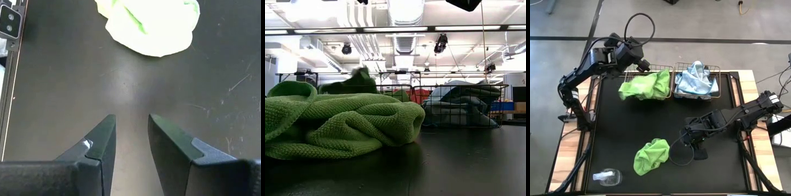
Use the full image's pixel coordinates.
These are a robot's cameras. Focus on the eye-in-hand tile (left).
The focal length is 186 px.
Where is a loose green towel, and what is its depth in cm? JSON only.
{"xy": [148, 19], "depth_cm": 24.2}
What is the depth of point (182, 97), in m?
0.28
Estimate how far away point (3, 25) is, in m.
0.28
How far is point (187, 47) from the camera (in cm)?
28.4
